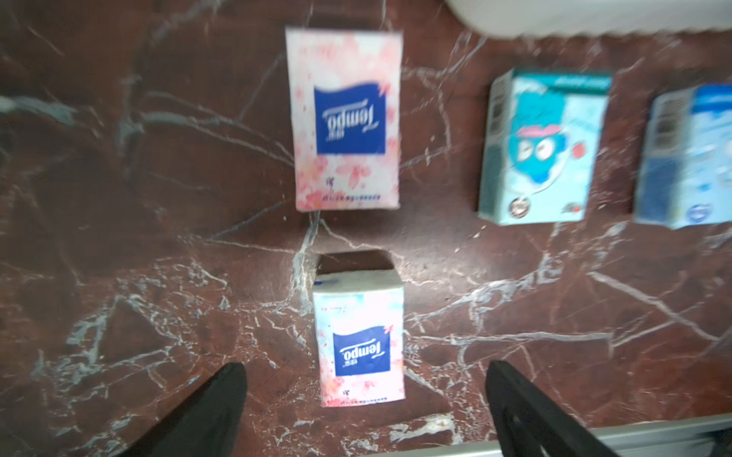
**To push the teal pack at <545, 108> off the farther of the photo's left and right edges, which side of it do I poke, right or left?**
right

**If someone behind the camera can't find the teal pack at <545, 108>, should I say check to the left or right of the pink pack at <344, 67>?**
right

